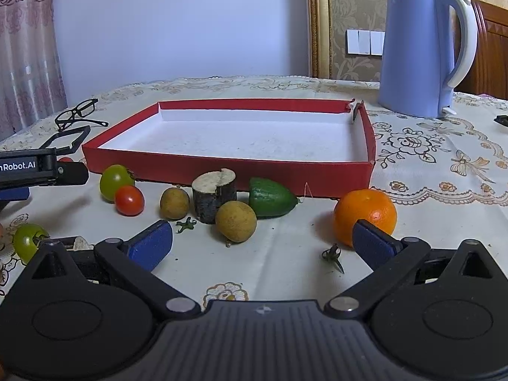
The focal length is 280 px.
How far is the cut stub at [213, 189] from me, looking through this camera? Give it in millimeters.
around 201 mm
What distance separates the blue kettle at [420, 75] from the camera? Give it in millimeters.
around 396 mm
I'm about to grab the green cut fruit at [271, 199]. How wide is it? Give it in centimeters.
around 3.7 cm
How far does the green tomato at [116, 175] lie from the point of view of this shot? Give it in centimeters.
around 22.9 cm
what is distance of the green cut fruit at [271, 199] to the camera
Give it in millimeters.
around 202 mm
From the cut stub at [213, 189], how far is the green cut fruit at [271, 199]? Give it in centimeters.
around 4.3 cm
